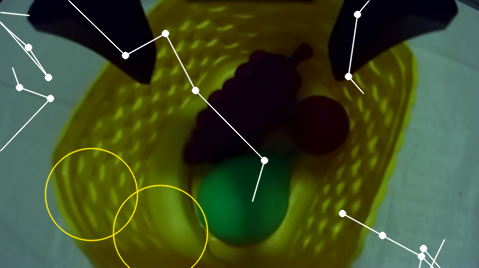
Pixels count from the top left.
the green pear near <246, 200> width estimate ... 6.5 centimeters
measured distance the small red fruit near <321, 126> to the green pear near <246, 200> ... 7.8 centimeters
